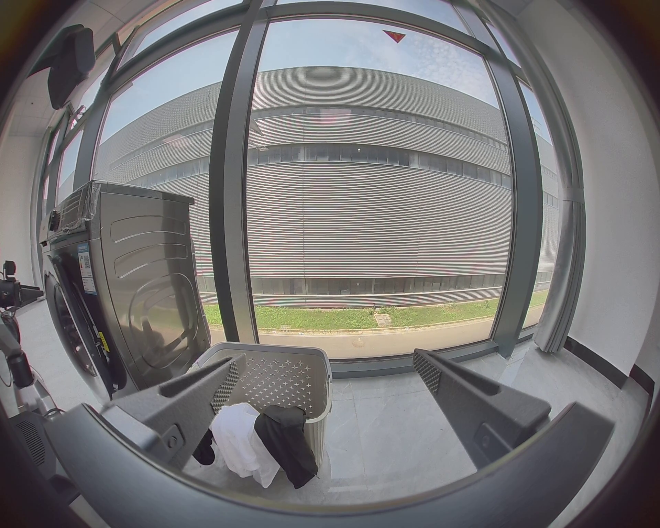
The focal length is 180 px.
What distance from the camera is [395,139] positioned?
2.179ft

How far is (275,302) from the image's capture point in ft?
2.61

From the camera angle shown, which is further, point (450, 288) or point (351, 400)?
point (450, 288)

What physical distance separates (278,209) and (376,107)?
641mm

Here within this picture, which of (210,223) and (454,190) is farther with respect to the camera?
(454,190)

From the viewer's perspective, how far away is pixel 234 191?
617mm

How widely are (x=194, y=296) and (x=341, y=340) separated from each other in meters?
0.68

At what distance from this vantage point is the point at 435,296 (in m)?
0.81

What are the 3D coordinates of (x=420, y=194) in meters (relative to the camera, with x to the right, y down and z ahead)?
(0.405, -0.309, 0.717)

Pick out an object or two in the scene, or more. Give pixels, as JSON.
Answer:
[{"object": "white wall", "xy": [619, 241]}, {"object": "white garment", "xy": [241, 440]}, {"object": "basket", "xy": [275, 378]}]

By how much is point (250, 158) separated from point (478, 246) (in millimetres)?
1185

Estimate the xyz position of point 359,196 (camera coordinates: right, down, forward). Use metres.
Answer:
(0.123, -0.278, 0.715)

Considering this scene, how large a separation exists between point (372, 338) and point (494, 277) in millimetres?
807

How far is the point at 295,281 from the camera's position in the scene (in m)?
0.78

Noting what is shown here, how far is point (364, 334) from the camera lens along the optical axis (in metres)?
0.84

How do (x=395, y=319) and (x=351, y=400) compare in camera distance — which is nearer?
(x=351, y=400)

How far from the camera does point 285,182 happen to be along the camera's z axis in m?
0.69

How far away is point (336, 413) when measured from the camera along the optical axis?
1.838 ft
